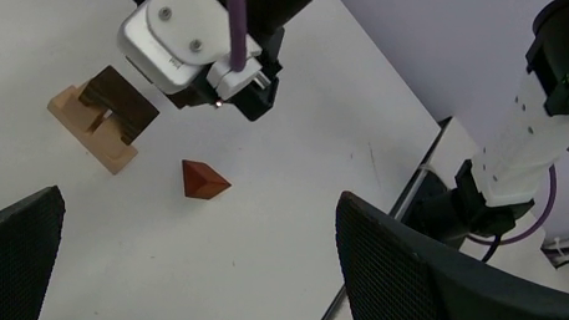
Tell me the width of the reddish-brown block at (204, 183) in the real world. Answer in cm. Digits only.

3.3

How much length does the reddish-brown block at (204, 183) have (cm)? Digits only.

4.9

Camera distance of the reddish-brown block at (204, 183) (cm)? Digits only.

47.2

